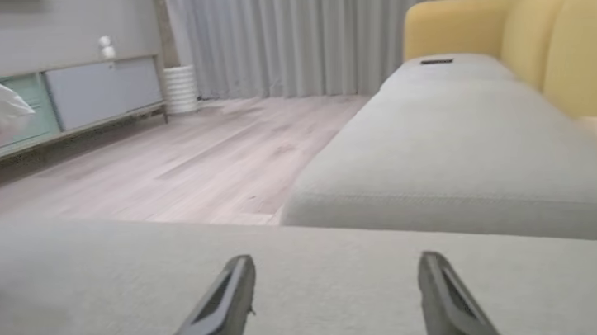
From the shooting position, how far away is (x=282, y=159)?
2082 millimetres

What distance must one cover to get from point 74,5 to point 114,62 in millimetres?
587

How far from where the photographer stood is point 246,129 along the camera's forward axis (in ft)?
9.358

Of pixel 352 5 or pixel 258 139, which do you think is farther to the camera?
pixel 352 5

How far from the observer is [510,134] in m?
0.753

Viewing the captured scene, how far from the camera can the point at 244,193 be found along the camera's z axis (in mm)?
1666

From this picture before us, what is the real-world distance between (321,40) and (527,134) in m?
3.343

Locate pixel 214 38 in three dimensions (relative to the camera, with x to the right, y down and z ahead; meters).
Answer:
(-0.804, -1.230, 4.256)

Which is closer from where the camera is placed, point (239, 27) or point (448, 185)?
point (448, 185)

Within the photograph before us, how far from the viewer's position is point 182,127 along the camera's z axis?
311.8 cm

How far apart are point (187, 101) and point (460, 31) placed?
87.90 inches

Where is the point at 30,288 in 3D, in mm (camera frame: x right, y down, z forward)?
(-240, 108, 367)

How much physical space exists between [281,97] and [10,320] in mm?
3874

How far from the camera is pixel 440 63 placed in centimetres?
197.0

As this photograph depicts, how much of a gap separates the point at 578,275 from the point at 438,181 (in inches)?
12.65

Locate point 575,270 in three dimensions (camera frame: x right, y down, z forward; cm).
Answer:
(22.0, 8.0, 29.7)

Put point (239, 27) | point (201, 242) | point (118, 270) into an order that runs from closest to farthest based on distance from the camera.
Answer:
1. point (118, 270)
2. point (201, 242)
3. point (239, 27)

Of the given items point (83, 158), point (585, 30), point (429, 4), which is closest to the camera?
point (585, 30)

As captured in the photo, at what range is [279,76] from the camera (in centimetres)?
415.1

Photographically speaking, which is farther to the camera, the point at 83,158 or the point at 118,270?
the point at 83,158

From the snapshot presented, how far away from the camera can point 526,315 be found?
0.814 ft

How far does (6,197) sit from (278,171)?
1.254 m

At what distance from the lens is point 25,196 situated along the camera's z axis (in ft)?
6.298
